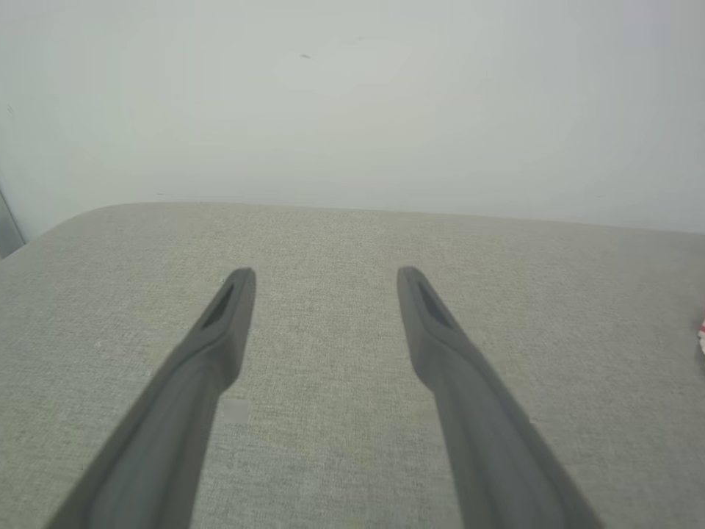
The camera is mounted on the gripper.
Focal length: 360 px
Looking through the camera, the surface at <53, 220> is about 26.7 in away.
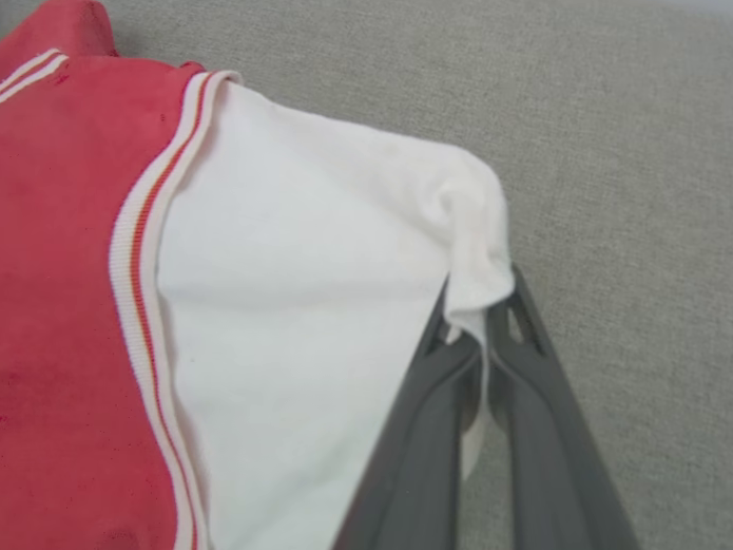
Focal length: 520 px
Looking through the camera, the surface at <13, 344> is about 7.7 in away.
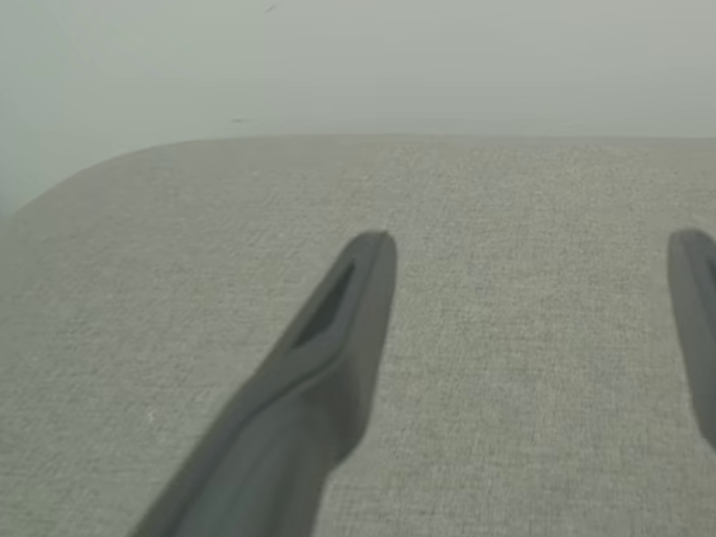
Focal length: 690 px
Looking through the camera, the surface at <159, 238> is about 15.8 in away.
